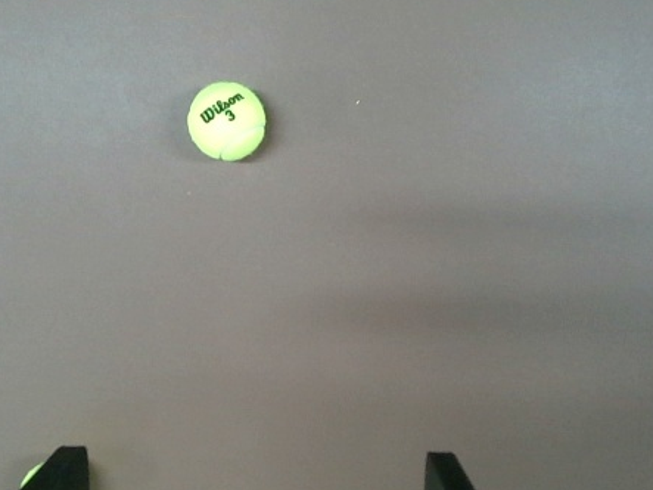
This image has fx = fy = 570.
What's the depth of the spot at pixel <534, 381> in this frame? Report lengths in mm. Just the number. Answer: 611
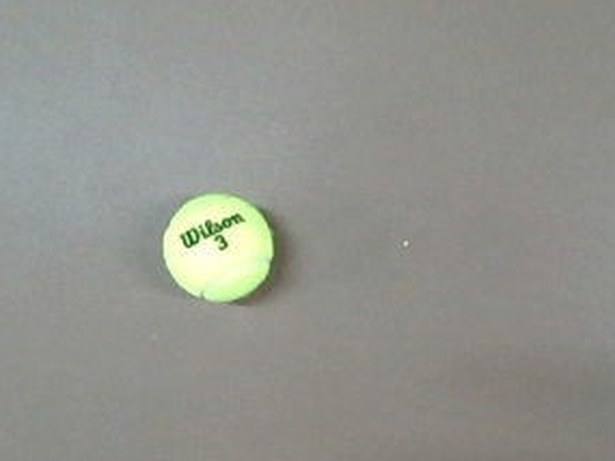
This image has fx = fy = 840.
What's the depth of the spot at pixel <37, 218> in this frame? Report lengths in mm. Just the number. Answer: 590
